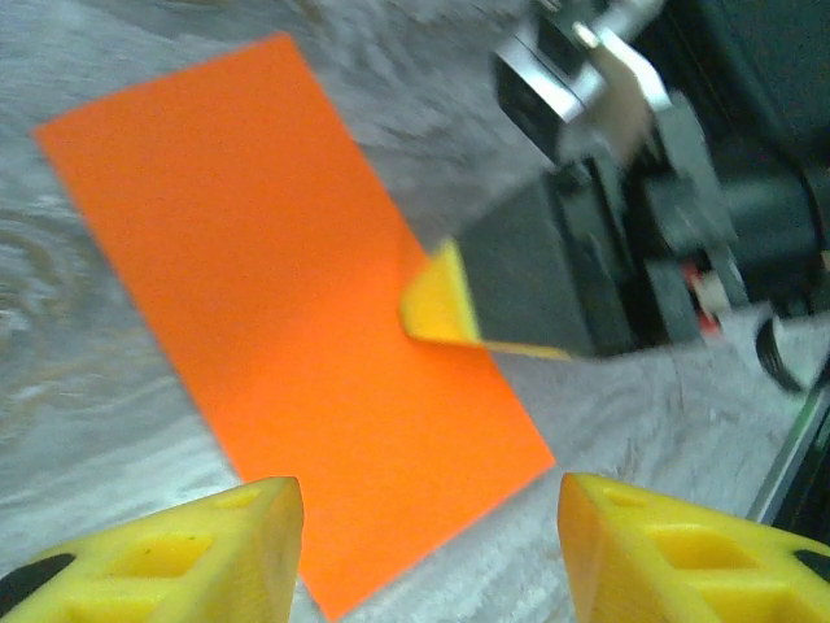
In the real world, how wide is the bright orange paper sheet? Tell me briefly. 107 mm or so.
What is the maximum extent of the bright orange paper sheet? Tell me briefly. About 211 mm.
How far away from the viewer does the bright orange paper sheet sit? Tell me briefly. Roughly 196 mm.
